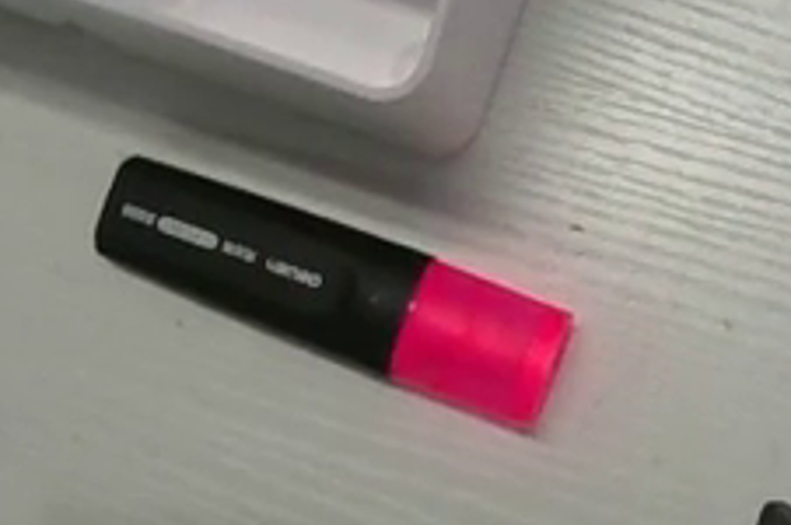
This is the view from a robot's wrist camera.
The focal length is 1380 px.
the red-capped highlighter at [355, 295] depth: 11.3 inches
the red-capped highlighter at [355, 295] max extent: 4.1 inches
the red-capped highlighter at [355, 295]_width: 1.0 inches
